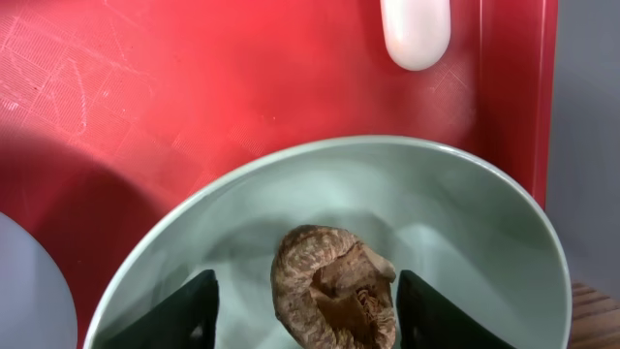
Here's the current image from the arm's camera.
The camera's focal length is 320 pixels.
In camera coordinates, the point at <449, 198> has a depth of 99mm.
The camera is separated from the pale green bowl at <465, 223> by 101mm.
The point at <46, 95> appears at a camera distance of 90mm.
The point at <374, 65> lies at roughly 103mm from the camera.
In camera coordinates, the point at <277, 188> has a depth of 107mm.
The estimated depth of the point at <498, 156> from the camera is 117mm.
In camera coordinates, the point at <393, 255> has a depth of 121mm.
